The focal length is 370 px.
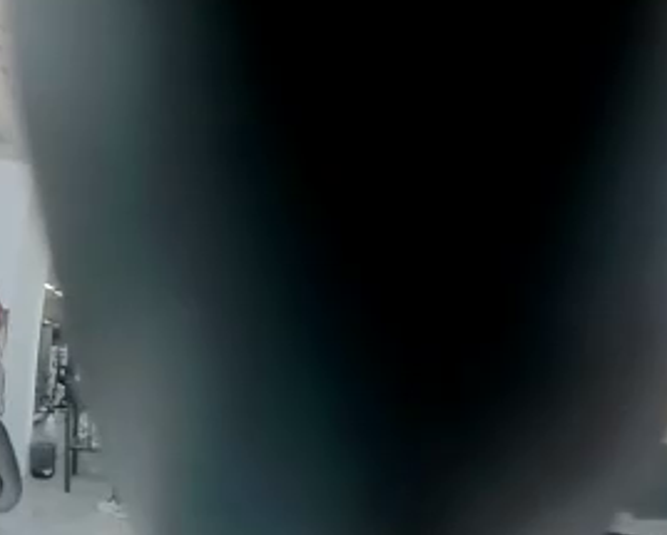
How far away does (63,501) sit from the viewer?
1821mm

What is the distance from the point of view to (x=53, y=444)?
2276mm

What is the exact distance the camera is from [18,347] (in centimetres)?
227.3

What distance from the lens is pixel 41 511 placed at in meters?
1.60

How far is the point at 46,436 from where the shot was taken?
236.3cm

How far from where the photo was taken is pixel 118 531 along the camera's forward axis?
162.0 centimetres
